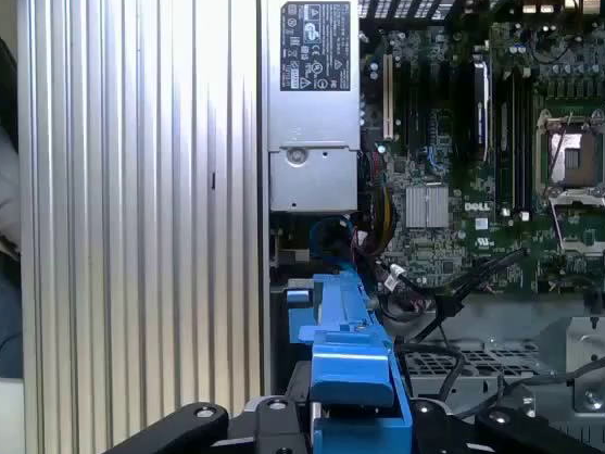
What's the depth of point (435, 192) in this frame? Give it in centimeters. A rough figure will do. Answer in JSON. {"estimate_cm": 44}
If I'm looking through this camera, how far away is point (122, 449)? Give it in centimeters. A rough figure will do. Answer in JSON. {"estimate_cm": 9}
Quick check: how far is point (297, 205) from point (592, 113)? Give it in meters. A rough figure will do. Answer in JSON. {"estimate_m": 0.35}
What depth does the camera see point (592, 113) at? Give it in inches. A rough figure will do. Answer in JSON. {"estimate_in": 17}
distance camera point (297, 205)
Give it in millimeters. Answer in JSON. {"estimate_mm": 309}
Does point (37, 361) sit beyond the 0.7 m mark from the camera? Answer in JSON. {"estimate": false}
